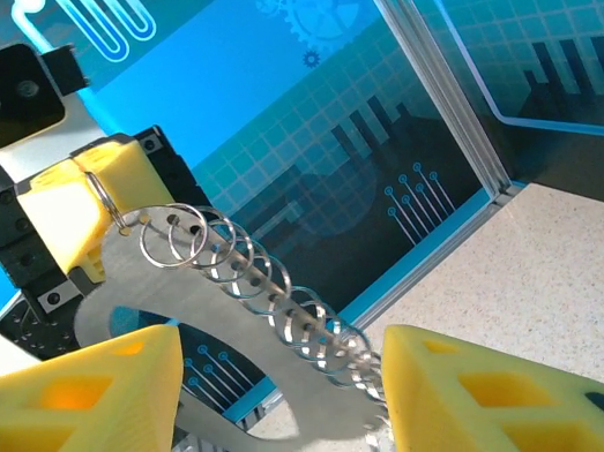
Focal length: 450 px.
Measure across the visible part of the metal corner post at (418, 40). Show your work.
True size ≈ 5.4 cm
Opposite edges: (403, 49), (431, 33)
Size in the image = √((431 - 403)² + (49 - 33)²) = 32 px
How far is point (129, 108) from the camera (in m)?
0.720
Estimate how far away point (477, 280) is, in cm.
74.2
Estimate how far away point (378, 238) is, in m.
0.895
